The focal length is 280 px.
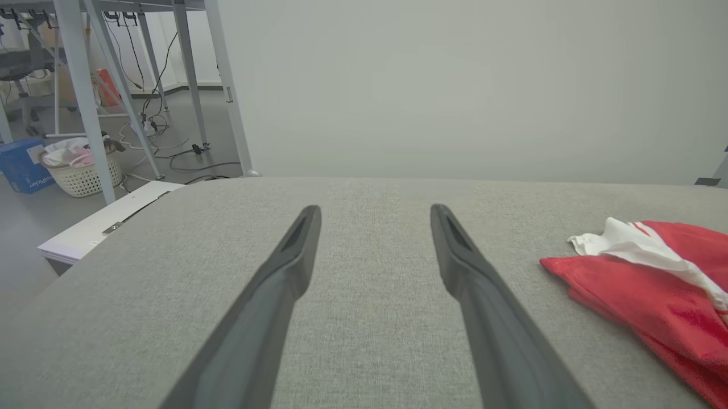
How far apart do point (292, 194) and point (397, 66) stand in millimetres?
358

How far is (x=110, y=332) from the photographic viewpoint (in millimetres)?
219

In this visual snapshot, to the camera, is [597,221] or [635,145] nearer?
[597,221]

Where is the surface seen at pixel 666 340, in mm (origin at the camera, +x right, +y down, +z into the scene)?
(217, 104, 183)

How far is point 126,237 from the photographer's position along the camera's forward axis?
0.335 meters

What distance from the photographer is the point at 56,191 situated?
113.7 centimetres

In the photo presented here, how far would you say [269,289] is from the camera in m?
0.071

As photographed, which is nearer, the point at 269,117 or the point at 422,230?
the point at 422,230

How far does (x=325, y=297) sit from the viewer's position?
0.245 meters

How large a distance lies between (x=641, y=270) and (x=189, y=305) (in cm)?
38.8

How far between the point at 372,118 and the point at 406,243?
1.320 ft

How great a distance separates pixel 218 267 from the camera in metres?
0.279

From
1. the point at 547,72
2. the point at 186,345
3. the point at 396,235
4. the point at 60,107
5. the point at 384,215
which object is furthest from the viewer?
the point at 60,107

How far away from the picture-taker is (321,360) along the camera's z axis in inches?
7.94

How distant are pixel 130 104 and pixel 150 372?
1266 millimetres

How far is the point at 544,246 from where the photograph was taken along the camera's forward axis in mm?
298

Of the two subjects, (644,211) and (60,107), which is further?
(60,107)

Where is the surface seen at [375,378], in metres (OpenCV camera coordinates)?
(0.009, 0.128, 0.192)

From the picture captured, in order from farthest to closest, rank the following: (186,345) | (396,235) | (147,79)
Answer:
(147,79), (396,235), (186,345)

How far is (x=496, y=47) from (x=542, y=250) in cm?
43.1

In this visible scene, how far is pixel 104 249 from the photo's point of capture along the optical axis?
31.8 centimetres

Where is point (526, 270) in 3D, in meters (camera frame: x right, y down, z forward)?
(0.163, 0.074, 0.271)

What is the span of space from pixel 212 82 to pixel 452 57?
2.851m
